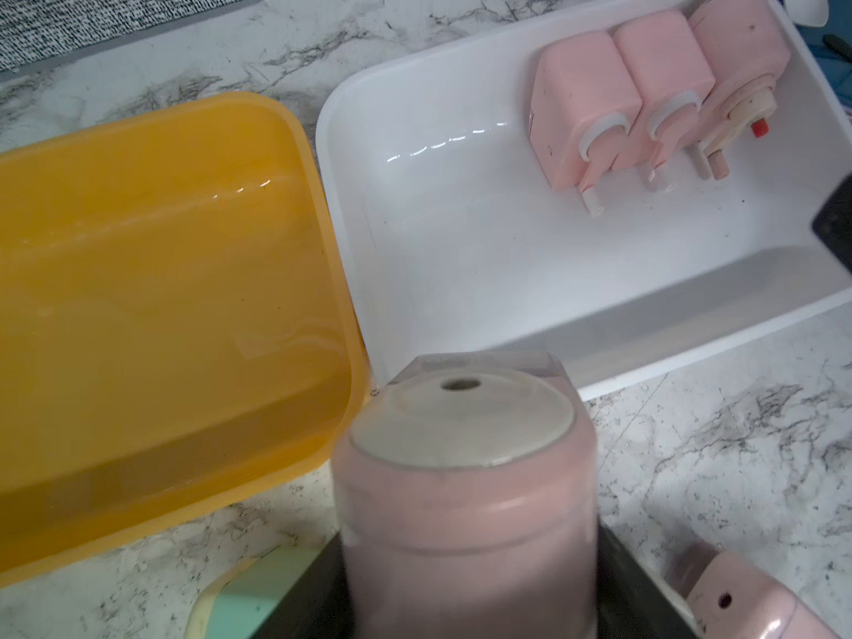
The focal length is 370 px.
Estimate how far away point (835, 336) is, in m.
0.294
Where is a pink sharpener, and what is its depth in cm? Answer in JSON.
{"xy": [584, 97], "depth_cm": 24.3}
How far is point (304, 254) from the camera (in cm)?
30.0
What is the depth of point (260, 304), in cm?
29.3
